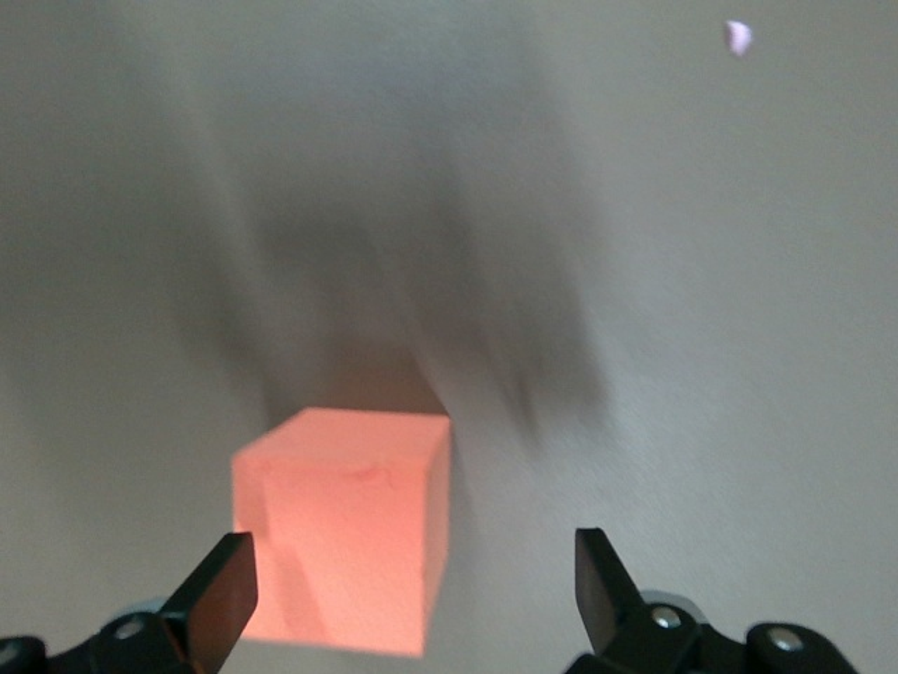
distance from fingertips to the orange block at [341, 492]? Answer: around 2.7 centimetres
